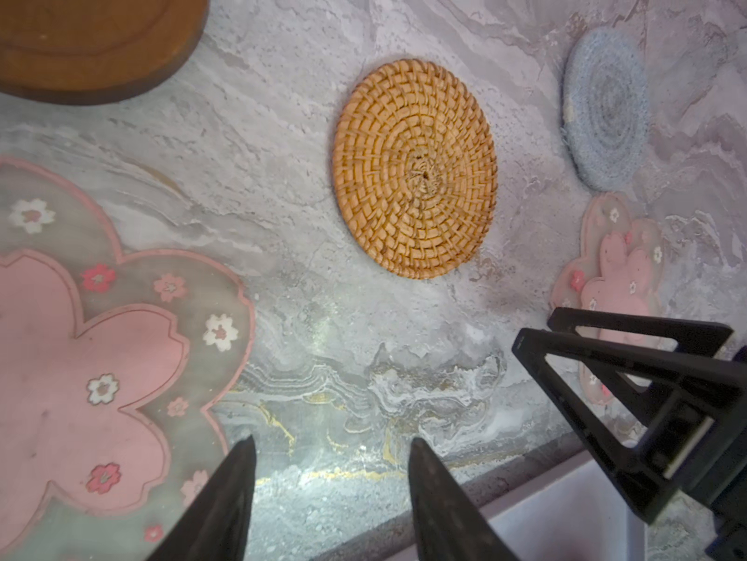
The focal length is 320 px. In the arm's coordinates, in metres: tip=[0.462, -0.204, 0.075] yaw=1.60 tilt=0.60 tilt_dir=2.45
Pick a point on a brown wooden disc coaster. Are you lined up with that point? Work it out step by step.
Brown wooden disc coaster: at (47, 43)
Going straight down, the gripper lands at: (281, 387)
Offset right in the picture: about -0.080 m
Offset up in the picture: about 0.122 m
Picture right, in the arm's axes = (cos(yaw), sin(yaw)) = (cos(1.60), sin(1.60)) = (-0.029, 1.000)
Picture up, in the arm's axes = (-sin(yaw), cos(yaw)) = (-1.000, -0.029)
Move = offset right * picture right + offset up * picture up = -0.080 * (-0.029, 1.000) + 0.122 * (-1.000, -0.029) = (-0.120, -0.084) m
New position = tip + move = (0.462, -0.204) + (-0.120, -0.084) = (0.342, -0.288) m
Distance to move = sqrt((-0.120)^2 + (-0.084)^2) = 0.146 m
Lined up (within 0.02 m)? 0.146 >= 0.02, so no
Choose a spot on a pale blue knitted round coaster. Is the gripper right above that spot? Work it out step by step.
Pale blue knitted round coaster: at (605, 106)
Going straight down, the gripper lands at: (281, 387)
Offset right in the picture: about 0.244 m
Offset up in the picture: about 0.162 m
Picture right, in the arm's axes = (cos(yaw), sin(yaw)) = (cos(1.60), sin(1.60)) = (-0.029, 1.000)
Picture up, in the arm's axes = (-sin(yaw), cos(yaw)) = (-1.000, -0.029)
Move = offset right * picture right + offset up * picture up = 0.244 * (-0.029, 1.000) + 0.162 * (-1.000, -0.029) = (-0.169, 0.239) m
New position = tip + move = (0.462, -0.204) + (-0.169, 0.239) = (0.293, 0.035) m
Distance to move = sqrt((-0.169)^2 + 0.239^2) = 0.293 m
Lined up (within 0.02 m)? 0.293 >= 0.02, so no
